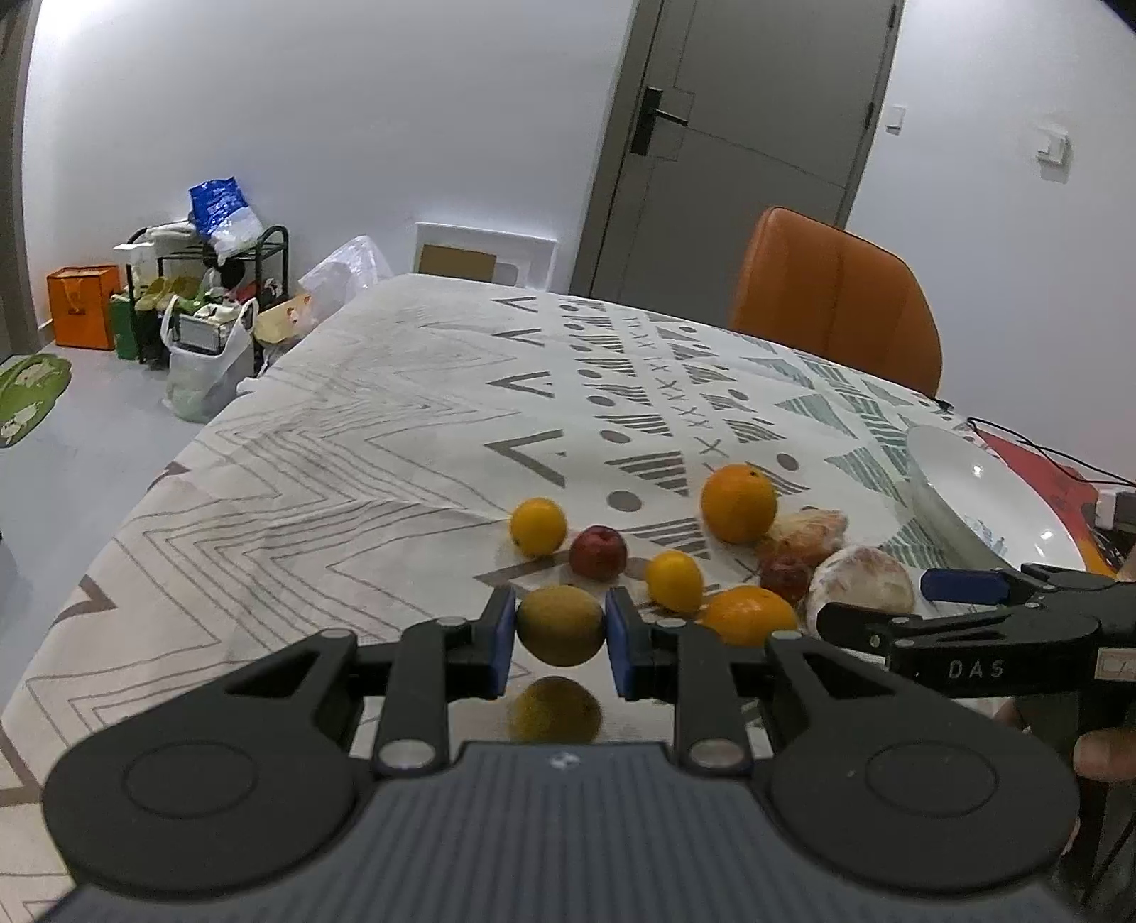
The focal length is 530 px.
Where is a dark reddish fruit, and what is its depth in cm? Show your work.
Pixel: (597, 556)
Edge pixels: (571, 544), (626, 562)
Span in pixels = √((626 - 571)² + (562 - 544)²) = 58 px
Physical span ≈ 2.4 cm
Distance from the camera = focal length · physical span / span in pixels = 530 · 2.4 / 58 = 21.9 cm
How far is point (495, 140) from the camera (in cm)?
138.8
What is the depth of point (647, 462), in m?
0.295
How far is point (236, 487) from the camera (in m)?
0.215
